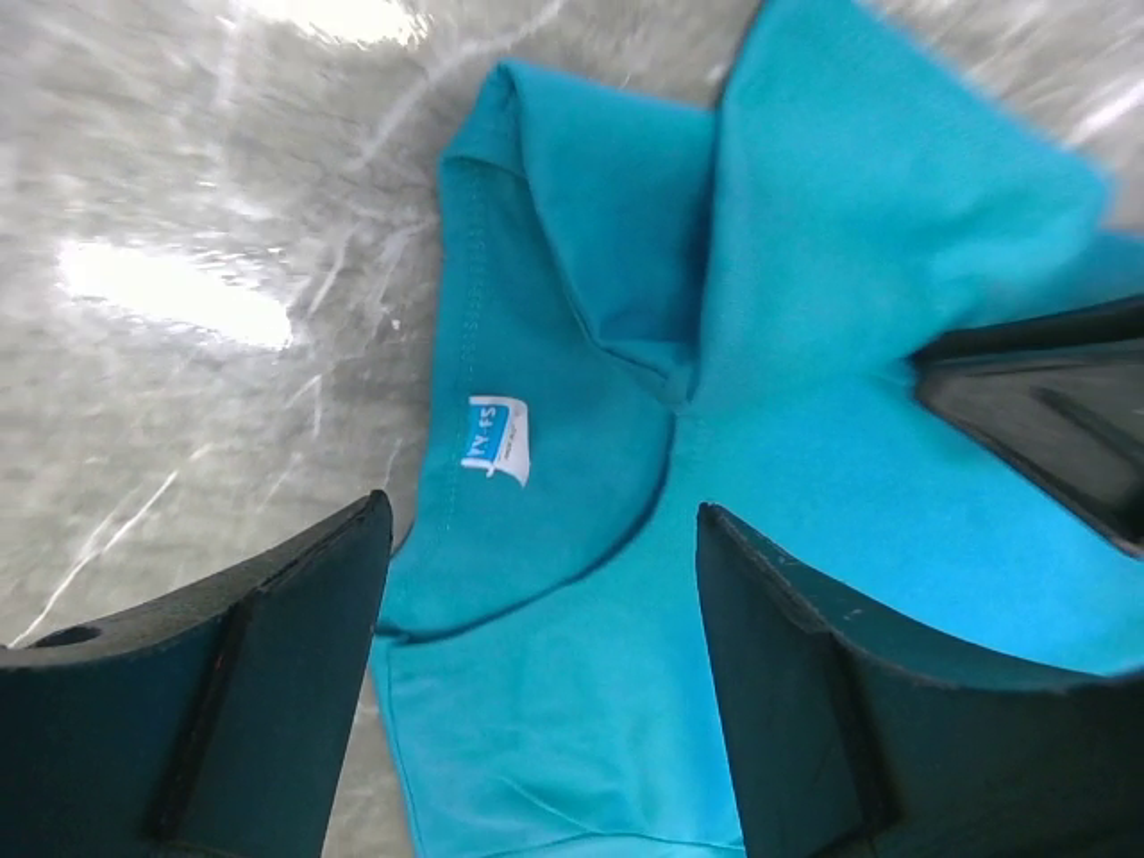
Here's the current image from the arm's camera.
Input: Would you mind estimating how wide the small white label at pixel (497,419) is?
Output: Approximately 2.0 centimeters.
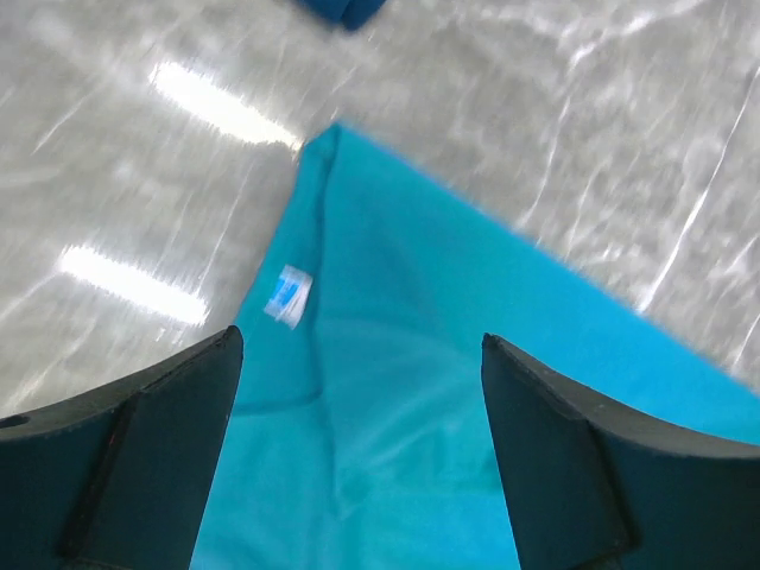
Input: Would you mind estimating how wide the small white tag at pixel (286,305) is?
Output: Approximately 2.0 centimeters.
